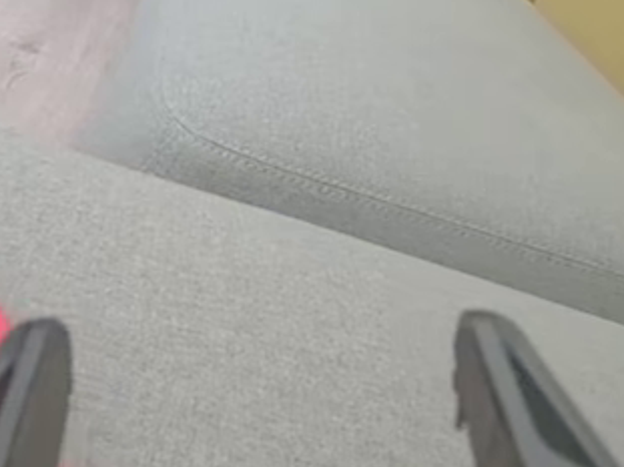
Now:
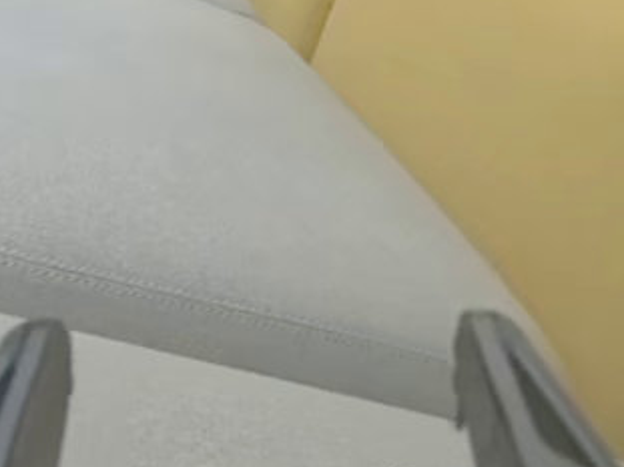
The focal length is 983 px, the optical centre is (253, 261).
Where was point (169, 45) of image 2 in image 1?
out of view
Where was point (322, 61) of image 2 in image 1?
out of view
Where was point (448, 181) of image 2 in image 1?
out of view
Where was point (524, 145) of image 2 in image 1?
out of view
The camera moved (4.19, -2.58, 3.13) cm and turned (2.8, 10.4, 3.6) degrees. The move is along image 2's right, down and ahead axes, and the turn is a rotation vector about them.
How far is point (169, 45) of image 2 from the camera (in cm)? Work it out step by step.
Match in image 1: out of view, so can't triangulate
Depth ≈ 113.5 cm
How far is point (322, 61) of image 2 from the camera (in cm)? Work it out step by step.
Match in image 1: out of view, so can't triangulate
Depth ≈ 162.1 cm
